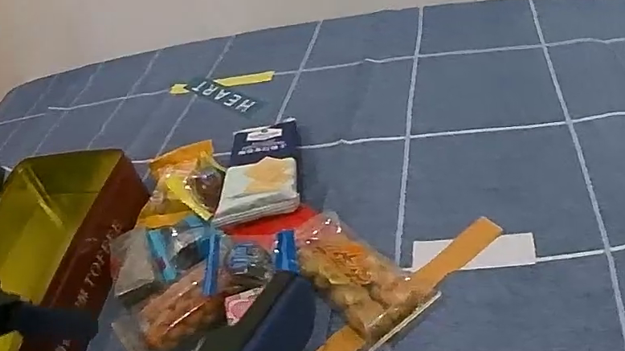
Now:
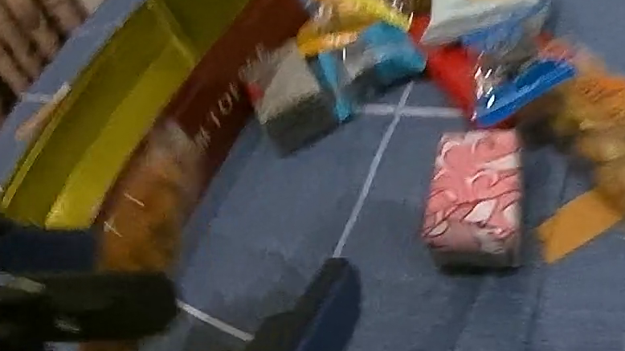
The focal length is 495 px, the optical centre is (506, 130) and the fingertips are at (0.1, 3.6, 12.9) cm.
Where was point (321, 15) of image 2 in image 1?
[156, 197]
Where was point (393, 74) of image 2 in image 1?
[206, 249]
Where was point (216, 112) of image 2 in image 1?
[90, 276]
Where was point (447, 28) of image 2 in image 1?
[229, 214]
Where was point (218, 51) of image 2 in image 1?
[86, 226]
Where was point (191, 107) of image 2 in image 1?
[73, 272]
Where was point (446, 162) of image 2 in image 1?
[233, 314]
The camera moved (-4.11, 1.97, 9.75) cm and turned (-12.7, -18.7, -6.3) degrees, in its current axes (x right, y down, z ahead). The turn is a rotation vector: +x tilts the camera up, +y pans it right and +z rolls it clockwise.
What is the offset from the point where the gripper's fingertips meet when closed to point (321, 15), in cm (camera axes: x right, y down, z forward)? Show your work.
Same point in image 1: (156, 197)
Lens distortion: too large to triangulate
Depth by eye ≈ 28.1 cm
Right of the camera ≈ -11.2 cm
Down from the camera ≈ -7.0 cm
Offset = (right, down, depth) - fingertips = (-11.2, -7.0, 28.1) - (0.1, 3.6, 12.9) = (-11.3, -10.6, 15.2) cm
Between the fingers? no
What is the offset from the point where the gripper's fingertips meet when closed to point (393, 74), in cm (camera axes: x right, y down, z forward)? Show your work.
Same point in image 1: (206, 249)
Lens distortion: too large to triangulate
Depth by eye ≈ 24.5 cm
Right of the camera = (x - centre x) · depth / focal length = (393 - 506) · 24.5 / 495 = -5.6 cm
Down from the camera = (y - centre y) · depth / focal length = (74 - 130) · 24.5 / 495 = -2.8 cm
Offset = (right, down, depth) - fingertips = (-5.6, -2.8, 24.5) - (0.1, 3.6, 12.9) = (-5.7, -6.4, 11.6) cm
Between the fingers? no
